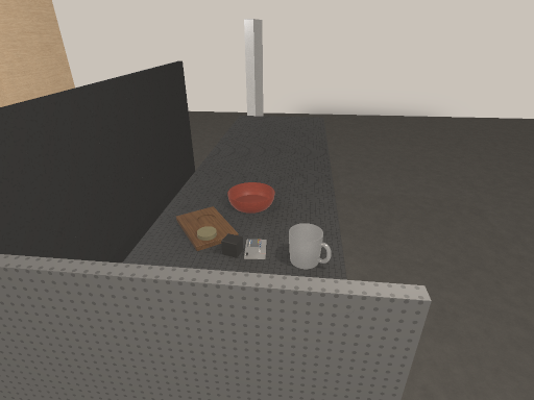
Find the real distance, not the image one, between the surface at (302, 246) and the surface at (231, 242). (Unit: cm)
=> Approximately 18.1 centimeters
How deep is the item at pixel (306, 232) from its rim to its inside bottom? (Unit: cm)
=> Approximately 7.4 centimeters
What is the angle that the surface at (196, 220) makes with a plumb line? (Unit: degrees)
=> Approximately 86°
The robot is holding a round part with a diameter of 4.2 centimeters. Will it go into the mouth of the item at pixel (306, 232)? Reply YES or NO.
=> YES
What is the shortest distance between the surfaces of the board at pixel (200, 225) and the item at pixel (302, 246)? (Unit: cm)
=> Approximately 15.9 centimeters
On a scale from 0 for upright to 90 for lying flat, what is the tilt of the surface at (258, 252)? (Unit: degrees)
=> Approximately 90°
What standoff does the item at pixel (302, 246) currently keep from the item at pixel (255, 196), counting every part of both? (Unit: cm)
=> Approximately 21.0 centimeters
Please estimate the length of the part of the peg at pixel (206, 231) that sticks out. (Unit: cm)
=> Approximately 1.2 centimeters
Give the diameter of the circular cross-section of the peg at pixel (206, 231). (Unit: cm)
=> Approximately 5.2 centimeters
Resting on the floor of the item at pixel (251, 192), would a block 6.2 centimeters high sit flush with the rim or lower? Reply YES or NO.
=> NO
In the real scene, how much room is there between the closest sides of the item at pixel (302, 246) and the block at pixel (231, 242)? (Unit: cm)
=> Approximately 12.0 centimeters
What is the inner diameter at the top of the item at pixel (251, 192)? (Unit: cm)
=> Approximately 14.5 centimeters
